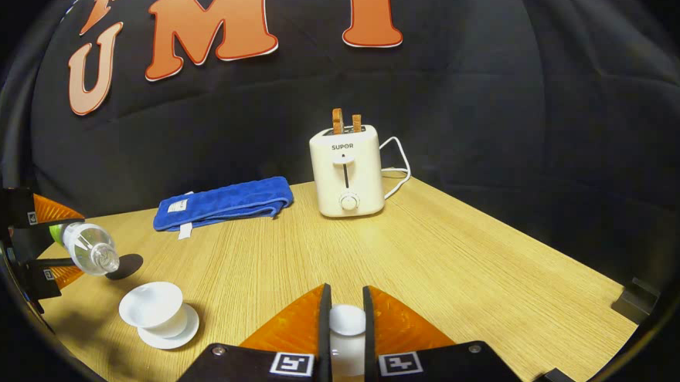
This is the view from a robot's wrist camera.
(1) Can you tell if the spot at pixel (x=236, y=140) is closer to the camera than the spot at pixel (x=336, y=165)? Answer yes or no.
Solution: No.
(2) 8 cm: is the spot at pixel (x=532, y=285) farther than that from the camera? Answer yes or no.
Solution: Yes.
(3) hey which is further back, the spot at pixel (x=372, y=176) or the spot at pixel (x=219, y=109)
Solution: The spot at pixel (x=219, y=109) sits farther back.
(4) does the camera sit more than 40 cm from the spot at pixel (x=521, y=197)
Answer yes or no.
Solution: Yes.
(5) Depth to the spot at pixel (x=283, y=286), please. [centimeters]
Solution: About 28.5 cm from the camera.
(6) How far is it from the spot at pixel (x=236, y=140) over to the spot at pixel (x=336, y=165) in centimeters?
Solution: I get 34.3 cm.
